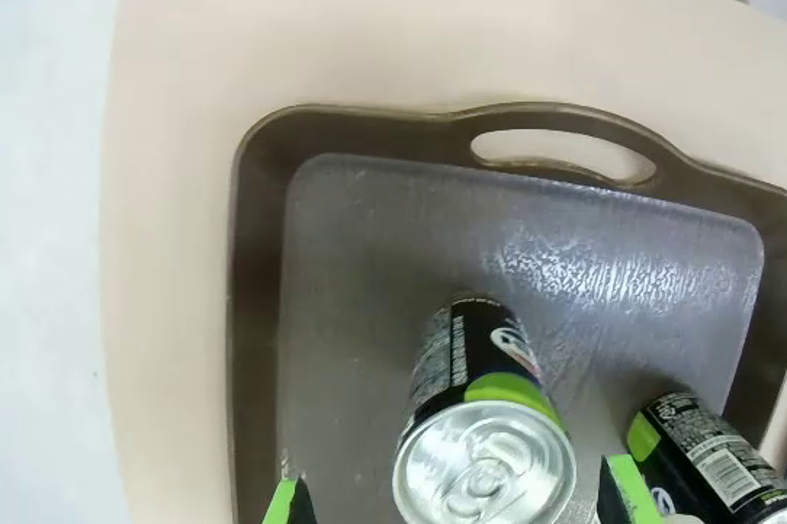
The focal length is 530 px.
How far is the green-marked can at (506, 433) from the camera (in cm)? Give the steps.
Physical size ≈ 4.6 cm
Edge pixels: (410, 412), (570, 447)
Size in the image = √((570 − 410)² + (447 − 412)²) = 164 px
Distance = focal length × physical size / size in the image = 530 × 4.6 / 164 = 14.9 cm
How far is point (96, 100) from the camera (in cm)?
23.2
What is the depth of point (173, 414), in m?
0.283
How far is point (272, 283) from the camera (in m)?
0.250
